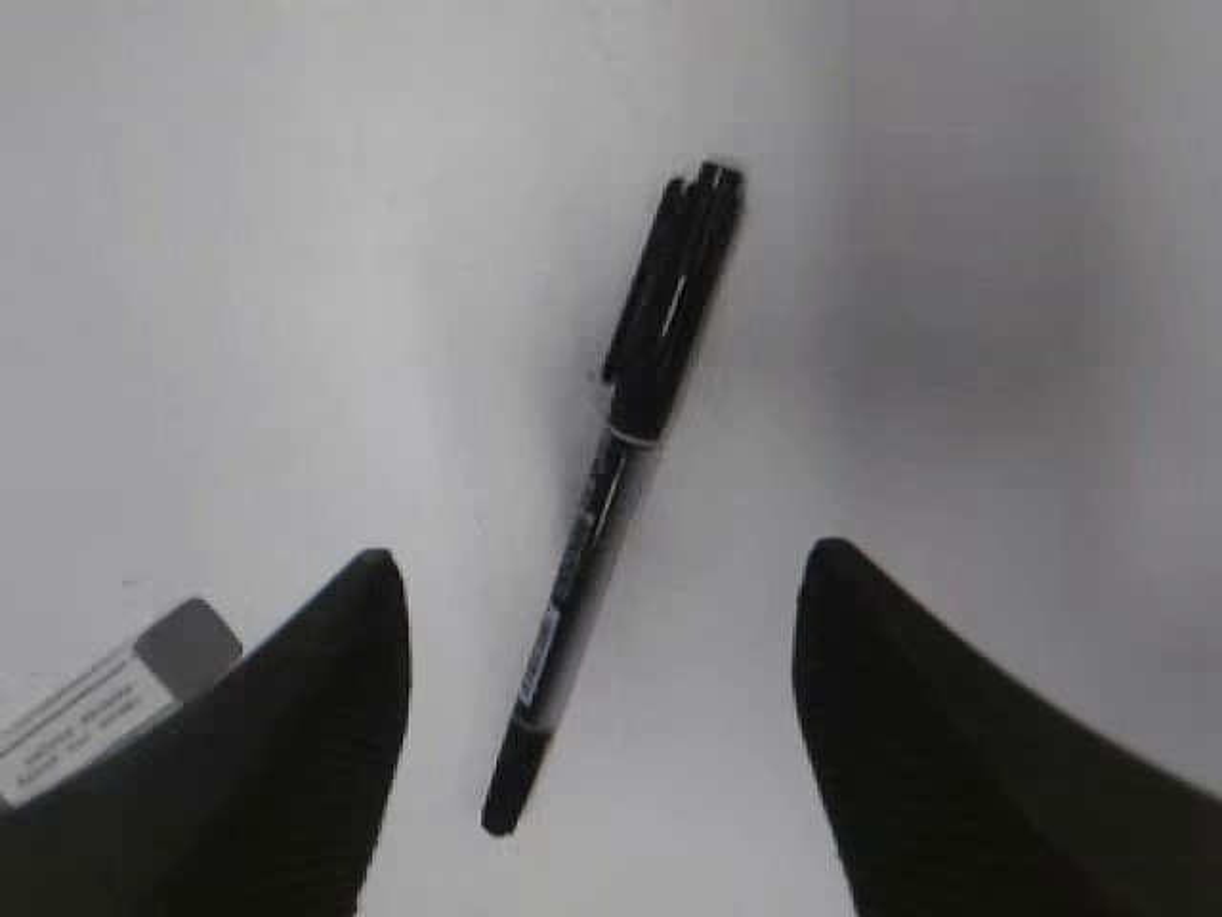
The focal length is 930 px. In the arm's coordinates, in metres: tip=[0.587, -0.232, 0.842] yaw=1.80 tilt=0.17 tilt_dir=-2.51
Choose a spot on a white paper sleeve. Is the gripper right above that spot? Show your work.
White paper sleeve: pixel (117, 692)
Spot straight below the gripper: (619, 486)
Error right in the image ≈ -0.096 m
Error up in the image ≈ -0.040 m
Image right, in the arm's axes = (cos(yaw), sin(yaw)) = (cos(1.80), sin(1.80)) = (-0.227, 0.974)
Image up, in the arm's axes = (-sin(yaw), cos(yaw)) = (-0.974, -0.227)
Move = error right × image right + error up × image up = -0.096 × (-0.227, 0.974) + (-0.040) × (-0.974, -0.227) = (0.061, -0.084) m
New position = tip + move = (0.587, -0.232) + (0.061, -0.084) = (0.648, -0.316) m
Distance to move = √(0.061² + (-0.084)²) = 0.104 m
Lined up (within 0.02 m)? 0.104 ≥ 0.02, so no
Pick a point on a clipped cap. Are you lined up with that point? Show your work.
Clipped cap: pixel (665, 344)
Spot straight below the gripper: (619, 486)
Error right in the image ≈ 0.008 m
Error up in the image ≈ 0.026 m
Image right, in the arm's axes = (cos(yaw), sin(yaw)) = (cos(1.80), sin(1.80)) = (-0.227, 0.974)
Image up, in the arm's axes = (-sin(yaw), cos(yaw)) = (-0.974, -0.227)
Move = error right × image right + error up × image up = 0.008 × (-0.227, 0.974) + 0.026 × (-0.974, -0.227) = (-0.027, 0.002) m
New position = tip + move = (0.587, -0.232) + (-0.027, 0.002) = (0.560, -0.230) m
Distance to move = √((-0.027)² + 0.002²) = 0.027 m
Lined up (within 0.02 m)? 0.027 ≥ 0.02, so no
